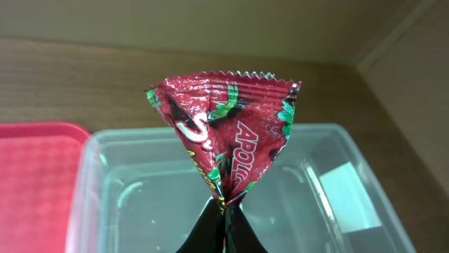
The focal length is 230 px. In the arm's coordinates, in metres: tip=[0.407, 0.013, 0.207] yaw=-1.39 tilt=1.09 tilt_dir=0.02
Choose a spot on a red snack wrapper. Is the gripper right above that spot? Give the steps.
Red snack wrapper: at (228, 109)
Where the gripper would land: (221, 209)
Error right in the picture ≈ -0.007 m, after correcting for the viewing angle (in raw pixels, the point is right of the landing spot)
Error up in the picture ≈ 0.030 m
Picture right, in the arm's axes = (cos(yaw), sin(yaw)) = (cos(-1.39), sin(-1.39)) = (0.180, -0.984)
Picture up, in the arm's axes = (-sin(yaw), cos(yaw)) = (0.984, 0.180)
Move = error right × picture right + error up × picture up = -0.007 × (0.180, -0.984) + 0.030 × (0.984, 0.180) = (0.028, 0.012) m
New position = tip + move = (0.407, 0.013) + (0.028, 0.012) = (0.435, 0.025) m
Length of the move = √(0.028² + 0.012²) = 0.030 m
Lined up (within 0.02 m)? 0.030 ≥ 0.02, so no
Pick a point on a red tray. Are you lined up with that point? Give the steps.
Red tray: at (41, 146)
Where the gripper would land: (221, 209)
Error right in the picture ≈ -0.174 m
Error up in the picture ≈ 0.116 m
Picture right, in the arm's axes = (cos(yaw), sin(yaw)) = (cos(-1.39), sin(-1.39)) = (0.180, -0.984)
Picture up, in the arm's axes = (-sin(yaw), cos(yaw)) = (0.984, 0.180)
Move = error right × picture right + error up × picture up = -0.174 × (0.180, -0.984) + 0.116 × (0.984, 0.180) = (0.083, 0.192) m
New position = tip + move = (0.407, 0.013) + (0.083, 0.192) = (0.490, 0.205) m
Length of the move = √(0.083² + 0.192²) = 0.209 m
Lined up (within 0.02 m)? 0.209 ≥ 0.02, so no
